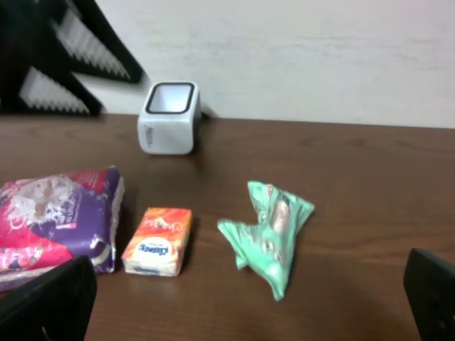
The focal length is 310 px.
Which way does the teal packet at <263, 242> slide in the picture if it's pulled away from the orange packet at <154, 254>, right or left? right
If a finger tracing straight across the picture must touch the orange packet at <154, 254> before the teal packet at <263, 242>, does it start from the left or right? left
